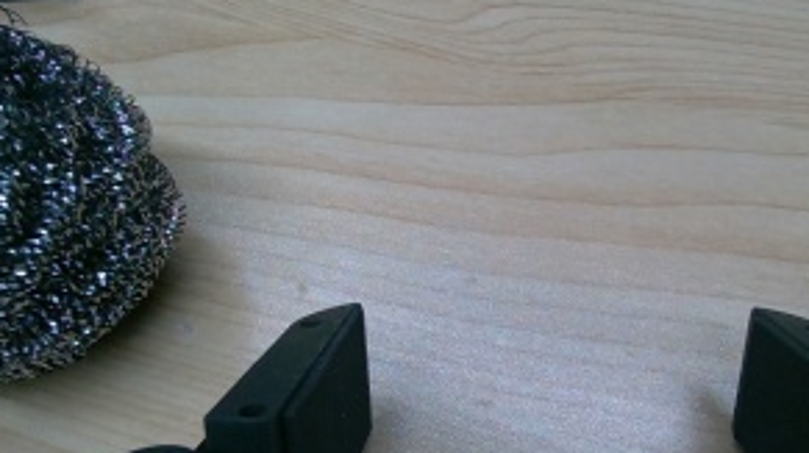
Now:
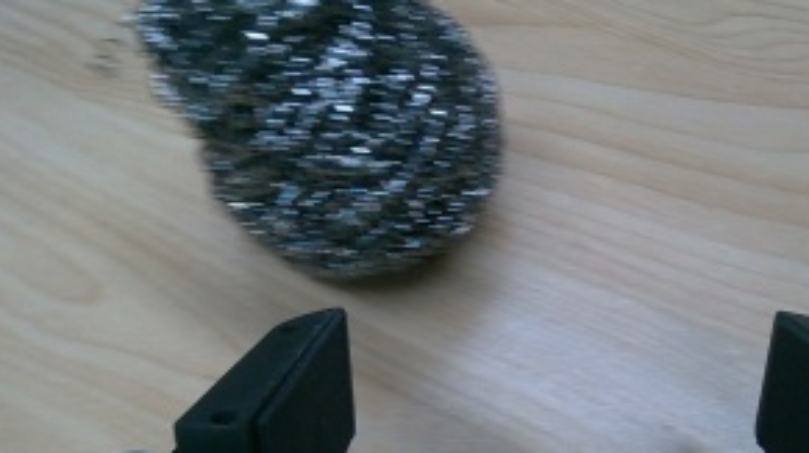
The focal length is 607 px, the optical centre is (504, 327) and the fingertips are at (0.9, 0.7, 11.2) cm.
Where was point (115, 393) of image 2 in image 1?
out of view
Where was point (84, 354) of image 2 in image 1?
out of view
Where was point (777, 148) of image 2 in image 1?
[534, 152]
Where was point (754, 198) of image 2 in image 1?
[508, 213]
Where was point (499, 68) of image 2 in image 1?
[215, 99]
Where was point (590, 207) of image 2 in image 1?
[320, 248]
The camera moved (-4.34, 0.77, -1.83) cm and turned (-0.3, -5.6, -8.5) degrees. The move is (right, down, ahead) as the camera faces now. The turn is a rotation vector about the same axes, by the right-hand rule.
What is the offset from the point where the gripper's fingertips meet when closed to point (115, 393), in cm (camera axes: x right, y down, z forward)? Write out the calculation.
In image 1: out of view, so can't triangulate
Depth ≈ 12.4 cm
Right of the camera = (x − centre x) × depth ÷ focal length = (115 − 504) × 12.4 ÷ 607 = -7.9 cm
Down from the camera = (y − centre y) × depth ÷ focal length = (393 − 327) × 12.4 ÷ 607 = 1.3 cm
Offset = (right, down, depth) − fingertips = (-7.9, 1.3, 12.4) − (0.9, 0.7, 11.2) = (-8.8, 0.6, 1.2) cm
Between the fingers? no
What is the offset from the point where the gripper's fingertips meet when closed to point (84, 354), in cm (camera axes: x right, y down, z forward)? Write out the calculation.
In image 1: out of view, so can't triangulate
Depth ≈ 12.8 cm
Right of the camera = (x − centre x) × depth ÷ focal length = (84 − 504) × 12.8 ÷ 607 = -8.9 cm
Down from the camera = (y − centre y) × depth ÷ focal length = (354 − 327) × 12.8 ÷ 607 = 0.6 cm
Offset = (right, down, depth) − fingertips = (-8.9, 0.6, 12.8) − (0.9, 0.7, 11.2) = (-9.8, -0.1, 1.6) cm
Between the fingers? no
